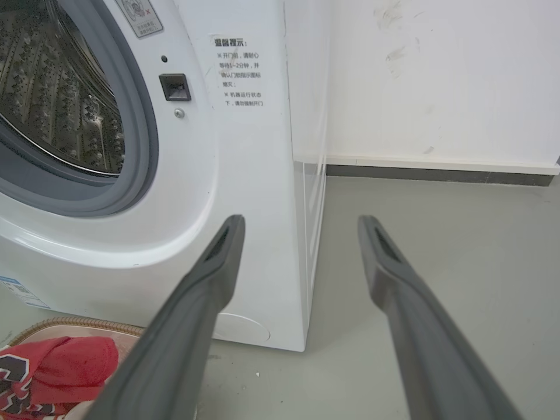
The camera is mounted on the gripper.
How far off is the white wall seen at (450, 87) from whoever took this picture?
27.3in.

Which is the closer of the two, the spot at (481, 109) or the drum seen at (42, 99)?
The drum seen at (42, 99).

Tell me the distance from the viewpoint to the spot at (277, 341).
19.5in.

Depth check: which is nearer the camera, the spot at (120, 254) or the washing machine seen at (188, 205)?
The washing machine seen at (188, 205).

